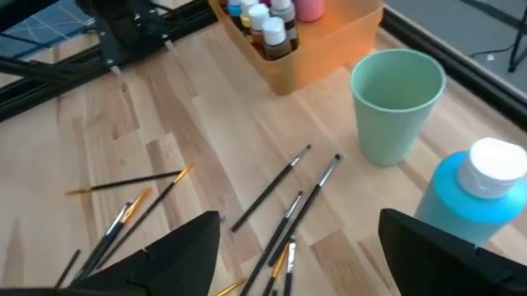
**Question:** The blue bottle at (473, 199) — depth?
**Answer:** 17 cm.

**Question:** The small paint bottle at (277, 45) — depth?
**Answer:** 38 cm.

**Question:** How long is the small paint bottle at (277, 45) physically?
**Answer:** 5 cm.

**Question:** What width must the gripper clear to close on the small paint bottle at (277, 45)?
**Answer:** 3 cm.

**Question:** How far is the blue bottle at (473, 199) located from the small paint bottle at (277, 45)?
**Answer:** 29 cm.

